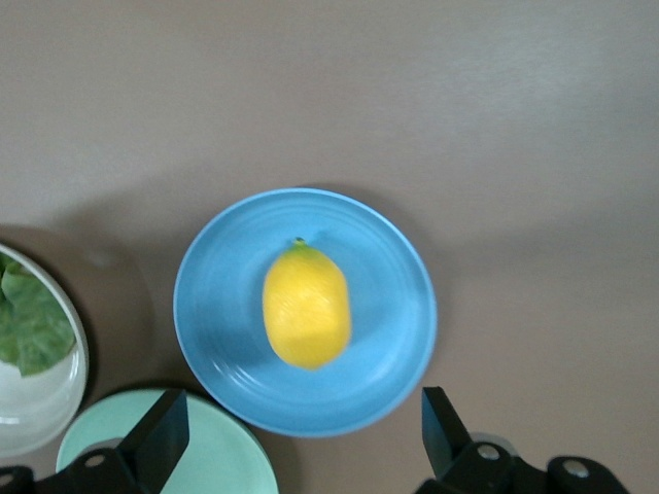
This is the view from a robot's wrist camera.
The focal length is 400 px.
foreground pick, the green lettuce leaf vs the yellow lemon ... the yellow lemon
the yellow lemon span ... 8.9 cm
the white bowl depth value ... 35.6 cm
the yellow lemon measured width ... 5.6 cm
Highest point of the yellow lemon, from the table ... 6.8 cm
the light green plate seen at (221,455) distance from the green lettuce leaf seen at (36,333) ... 19.2 cm
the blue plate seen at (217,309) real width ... 19.7 cm
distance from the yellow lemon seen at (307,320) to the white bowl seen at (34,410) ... 29.0 cm
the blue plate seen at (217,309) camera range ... 31.6 cm
